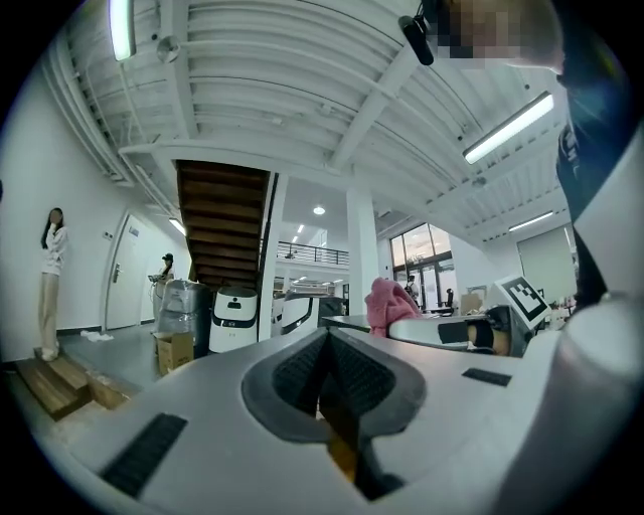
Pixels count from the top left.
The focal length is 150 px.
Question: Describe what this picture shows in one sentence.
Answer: A fisheye view over a light grey surface with a dark-edged opening shows a bright indoor workspace with white walls, a staircase, white robot-like machines, a pink fluffy object and a few people.

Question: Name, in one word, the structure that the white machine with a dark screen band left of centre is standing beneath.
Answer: Staircase

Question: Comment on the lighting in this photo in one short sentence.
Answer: The room is brightly lit by ceiling lights and daylight from windows.

Question: Tell me how far it is between the point located at (388, 306) and the point at (230, 204).
Answer: 249 cm

